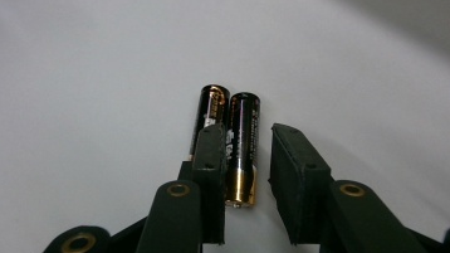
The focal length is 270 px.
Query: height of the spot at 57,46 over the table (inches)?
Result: 0.0
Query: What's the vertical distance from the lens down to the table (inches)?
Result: 4.6
